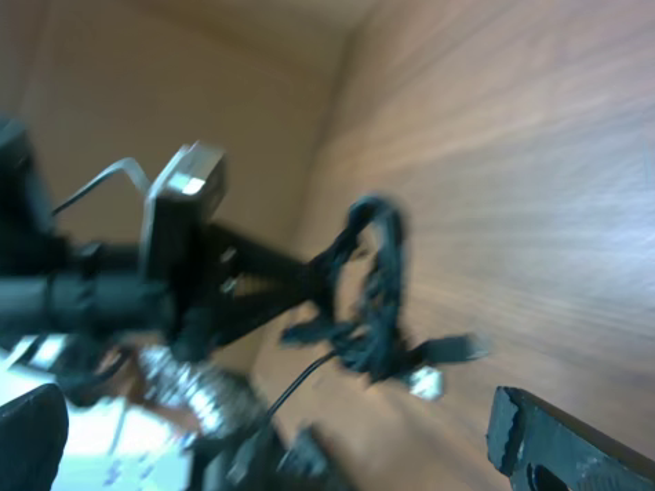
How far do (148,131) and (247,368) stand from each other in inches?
21.56

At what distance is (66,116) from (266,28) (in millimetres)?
455

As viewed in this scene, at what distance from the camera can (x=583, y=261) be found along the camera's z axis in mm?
296

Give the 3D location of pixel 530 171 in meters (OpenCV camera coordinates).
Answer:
(0.156, -0.057, 0.361)

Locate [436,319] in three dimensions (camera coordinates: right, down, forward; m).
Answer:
(0.098, 0.067, 0.419)

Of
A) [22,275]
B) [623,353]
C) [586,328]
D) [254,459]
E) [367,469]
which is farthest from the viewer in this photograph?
[367,469]

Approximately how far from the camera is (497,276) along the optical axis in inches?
14.25

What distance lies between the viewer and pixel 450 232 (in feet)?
1.43

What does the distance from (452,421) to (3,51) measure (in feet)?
3.31

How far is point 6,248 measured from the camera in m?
0.21

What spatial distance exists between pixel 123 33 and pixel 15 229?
830 mm

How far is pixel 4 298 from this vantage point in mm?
218

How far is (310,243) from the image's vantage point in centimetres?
82.8

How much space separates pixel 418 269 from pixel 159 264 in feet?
0.99

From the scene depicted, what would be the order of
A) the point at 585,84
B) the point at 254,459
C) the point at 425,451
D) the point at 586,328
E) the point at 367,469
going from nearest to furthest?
1. the point at 586,328
2. the point at 585,84
3. the point at 425,451
4. the point at 254,459
5. the point at 367,469

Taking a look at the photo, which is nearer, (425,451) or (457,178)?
(425,451)

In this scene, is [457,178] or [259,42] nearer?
[457,178]

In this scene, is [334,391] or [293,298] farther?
[334,391]

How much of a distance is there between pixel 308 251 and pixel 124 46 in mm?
566

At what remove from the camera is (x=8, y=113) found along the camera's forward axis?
824 millimetres

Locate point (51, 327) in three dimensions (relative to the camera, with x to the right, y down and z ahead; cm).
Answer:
(-15.0, 4.5, 22.9)

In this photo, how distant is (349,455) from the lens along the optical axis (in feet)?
1.60

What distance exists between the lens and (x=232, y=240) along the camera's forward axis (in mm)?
262
